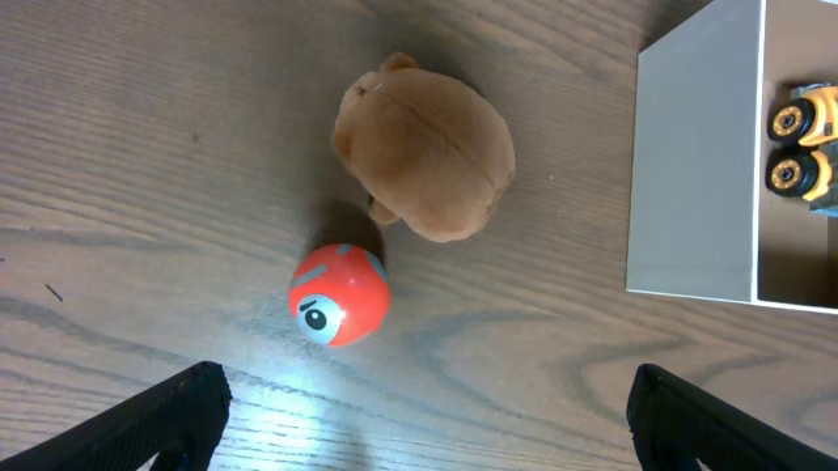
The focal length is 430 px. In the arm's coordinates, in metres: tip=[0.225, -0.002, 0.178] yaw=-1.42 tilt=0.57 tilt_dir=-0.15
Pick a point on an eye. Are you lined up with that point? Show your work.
Eye: at (321, 314)
Spot straight below the gripper: (371, 318)
Gap right in the image ≈ -0.027 m
Gap up in the image ≈ 0.003 m
Image right, in the arm's axes = (cos(yaw), sin(yaw)) = (cos(-1.42), sin(-1.42)) = (0.150, -0.989)
Image up, in the arm's axes = (-sin(yaw), cos(yaw)) = (0.989, 0.150)
Move = gap right × image right + gap up × image up = -0.027 × (0.150, -0.989) + 0.003 × (0.989, 0.150) = (-0.001, 0.027) m
Target = tip + move = (0.225, -0.002) + (-0.001, 0.027) = (0.224, 0.025) m
Distance to move = √((-0.001)² + 0.027²) = 0.027 m
Lined up (within 0.02 m)? 0.027 ≥ 0.02, so no
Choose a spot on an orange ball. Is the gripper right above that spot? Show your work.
Orange ball: at (338, 295)
Spot straight below the gripper: (371, 318)
Gap right in the image ≈ -0.018 m
Gap up in the image ≈ 0.013 m
Image right, in the arm's axes = (cos(yaw), sin(yaw)) = (cos(-1.42), sin(-1.42)) = (0.150, -0.989)
Image up, in the arm's axes = (-sin(yaw), cos(yaw)) = (0.989, 0.150)
Move = gap right × image right + gap up × image up = -0.018 × (0.150, -0.989) + 0.013 × (0.989, 0.150) = (0.010, 0.020) m
Target = tip + move = (0.225, -0.002) + (0.010, 0.020) = (0.235, 0.018) m
Distance to move = √(0.010² + 0.020²) = 0.022 m
Lined up (within 0.02 m)? 0.022 ≥ 0.02, so no
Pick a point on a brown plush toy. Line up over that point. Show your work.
Brown plush toy: at (423, 141)
Spot straight below the gripper: (371, 318)
Gap right in the image ≈ 0.022 m
Gap up in the image ≈ 0.092 m
Image right, in the arm's axes = (cos(yaw), sin(yaw)) = (cos(-1.42), sin(-1.42)) = (0.150, -0.989)
Image up, in the arm's axes = (-sin(yaw), cos(yaw)) = (0.989, 0.150)
Move = gap right × image right + gap up × image up = 0.022 × (0.150, -0.989) + 0.092 × (0.989, 0.150) = (0.094, -0.008) m
Target = tip + move = (0.225, -0.002) + (0.094, -0.008) = (0.319, -0.010) m
Distance to move = √(0.094² + (-0.008)²) = 0.094 m
Lined up already (within 0.02 m)? 0.094 ≥ 0.02, so no
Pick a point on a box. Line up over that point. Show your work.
Box: at (731, 244)
Spot straight below the gripper: (371, 318)
Gap right in the image ≈ 0.187 m
Gap up in the image ≈ 0.042 m
Image right, in the arm's axes = (cos(yaw), sin(yaw)) = (cos(-1.42), sin(-1.42)) = (0.150, -0.989)
Image up, in the arm's axes = (-sin(yaw), cos(yaw)) = (0.989, 0.150)
Move = gap right × image right + gap up × image up = 0.187 × (0.150, -0.989) + 0.042 × (0.989, 0.150) = (0.070, -0.179) m
Target = tip + move = (0.225, -0.002) + (0.070, -0.179) = (0.295, -0.181) m
Distance to move = √(0.070² + (-0.179)²) = 0.192 m
Lined up already (within 0.02 m)? 0.192 ≥ 0.02, so no
